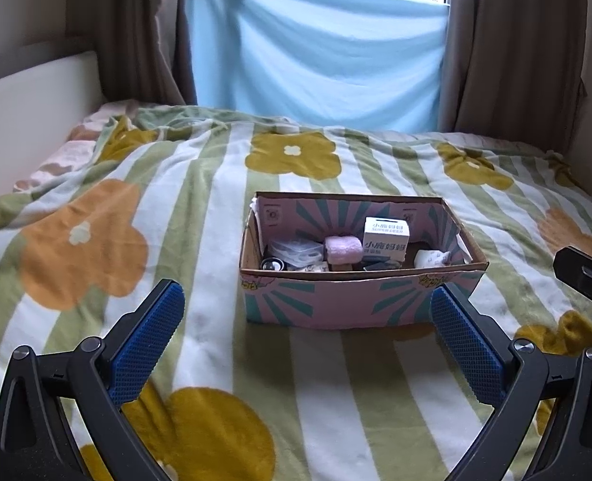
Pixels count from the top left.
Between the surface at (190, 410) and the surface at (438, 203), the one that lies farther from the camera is the surface at (438, 203).
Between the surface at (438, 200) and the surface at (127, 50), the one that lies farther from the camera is the surface at (127, 50).
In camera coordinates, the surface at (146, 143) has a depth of 629 mm.
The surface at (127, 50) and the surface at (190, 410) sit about 1154 mm from each other.
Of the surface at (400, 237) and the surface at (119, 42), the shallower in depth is the surface at (400, 237).
